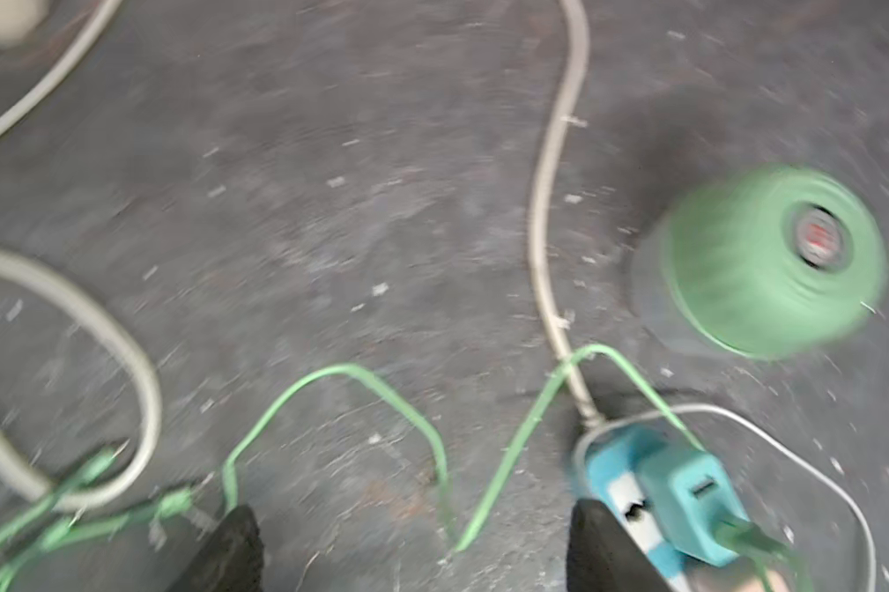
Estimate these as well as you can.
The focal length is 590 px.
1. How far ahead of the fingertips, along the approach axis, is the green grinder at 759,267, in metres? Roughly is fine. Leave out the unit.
0.16
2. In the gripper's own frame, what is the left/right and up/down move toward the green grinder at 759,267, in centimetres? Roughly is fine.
right by 16, down by 5
